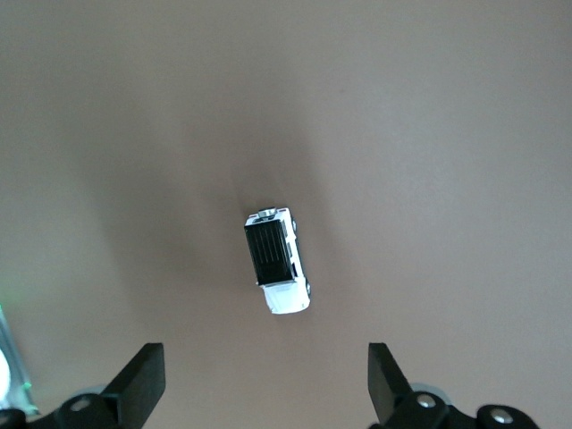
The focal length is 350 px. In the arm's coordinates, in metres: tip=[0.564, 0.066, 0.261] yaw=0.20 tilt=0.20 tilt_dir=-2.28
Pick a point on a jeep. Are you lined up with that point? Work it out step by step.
Jeep: at (278, 261)
Spot straight below the gripper: (314, 223)
Error right in the image ≈ -0.036 m
Error up in the image ≈ -0.031 m
Image right, in the arm's axes = (cos(yaw), sin(yaw)) = (cos(0.20), sin(0.20)) = (0.980, 0.199)
Image up, in the arm's axes = (-sin(yaw), cos(yaw)) = (-0.199, 0.980)
Move = error right * image right + error up * image up = -0.036 * (0.980, 0.199) + (-0.031) * (-0.199, 0.980) = (-0.029, -0.038) m
New position = tip + move = (0.564, 0.066) + (-0.029, -0.038) = (0.535, 0.028) m
Distance to move = sqrt((-0.029)^2 + (-0.038)^2) = 0.048 m
Lined up (within 0.02 m)? 0.048 >= 0.02, so no
